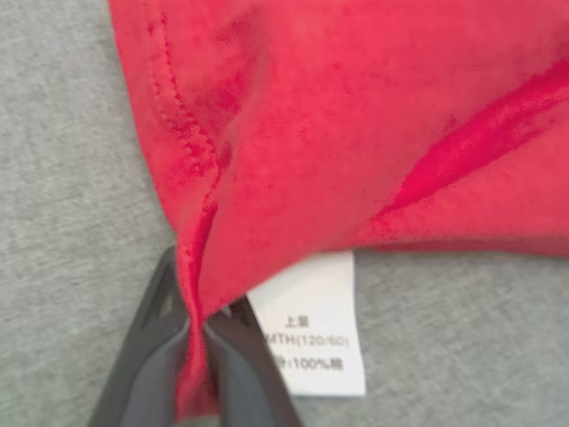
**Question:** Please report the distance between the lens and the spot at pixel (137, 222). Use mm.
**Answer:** Depth: 96 mm.

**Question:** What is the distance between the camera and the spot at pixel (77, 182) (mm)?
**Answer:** 96 mm, roughly.

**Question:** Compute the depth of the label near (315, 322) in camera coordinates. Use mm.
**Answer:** 98 mm, roughly.

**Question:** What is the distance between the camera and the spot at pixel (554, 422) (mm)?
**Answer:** It's 108 mm away.

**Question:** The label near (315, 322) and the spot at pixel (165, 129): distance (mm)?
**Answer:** They're about 55 mm apart.

